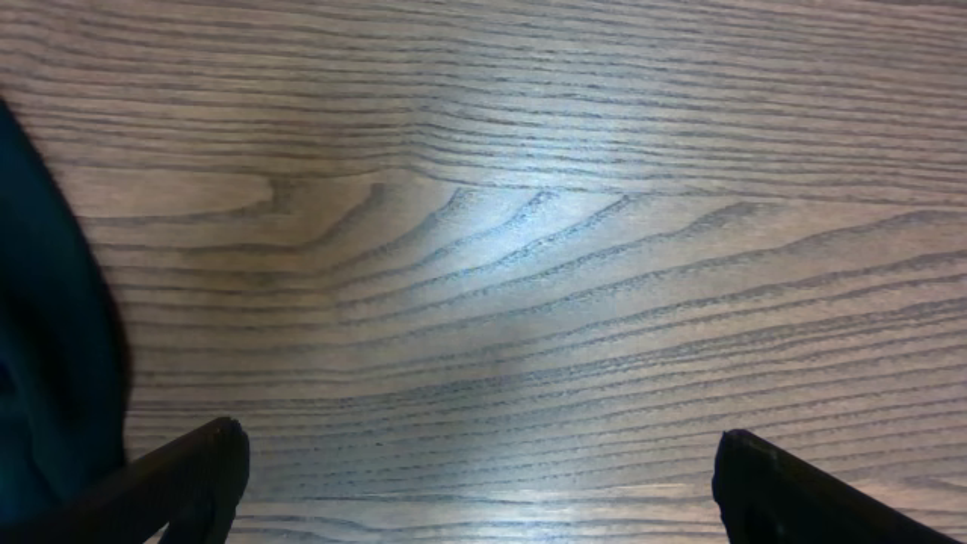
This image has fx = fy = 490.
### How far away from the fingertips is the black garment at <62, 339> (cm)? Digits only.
14.6

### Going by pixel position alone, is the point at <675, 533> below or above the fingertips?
below

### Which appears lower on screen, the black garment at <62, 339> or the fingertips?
the fingertips

